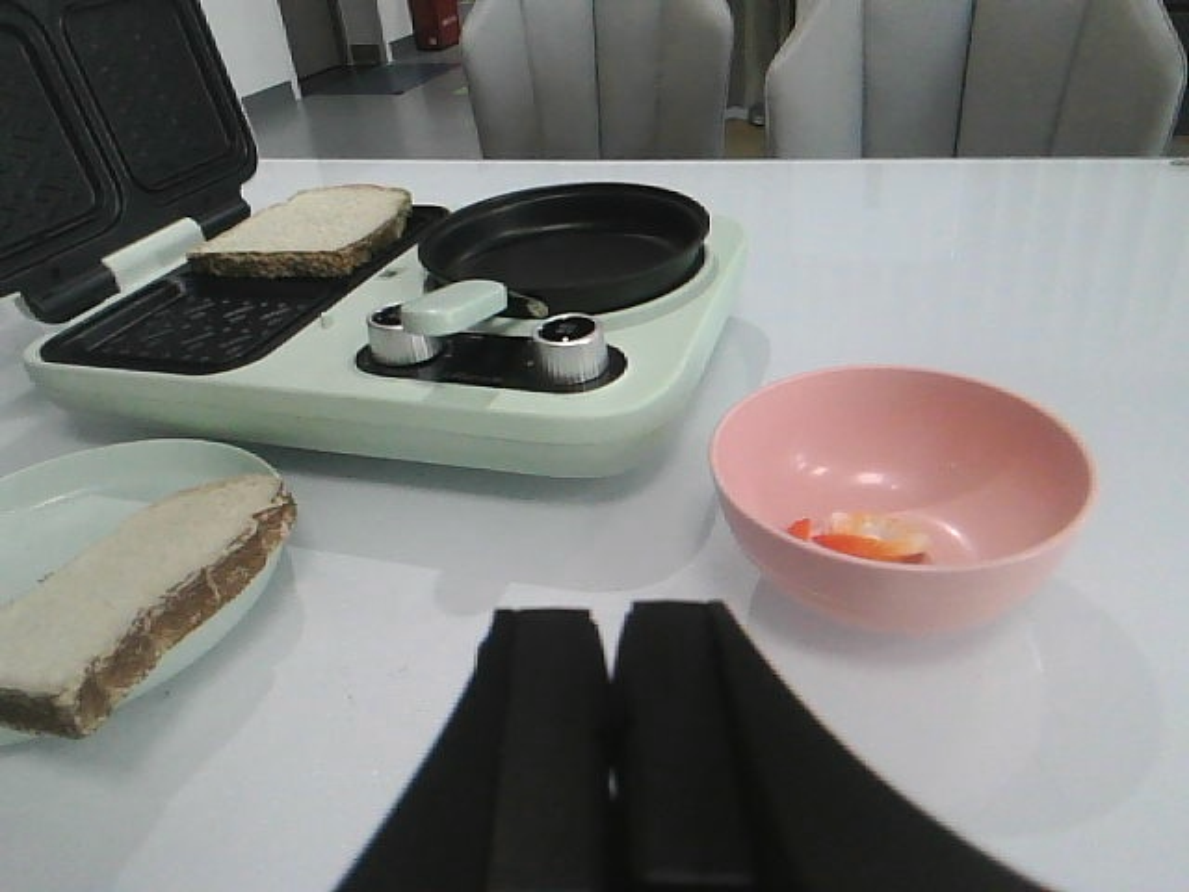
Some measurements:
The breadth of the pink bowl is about 12.1 cm.
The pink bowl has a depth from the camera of 38.1 cm.
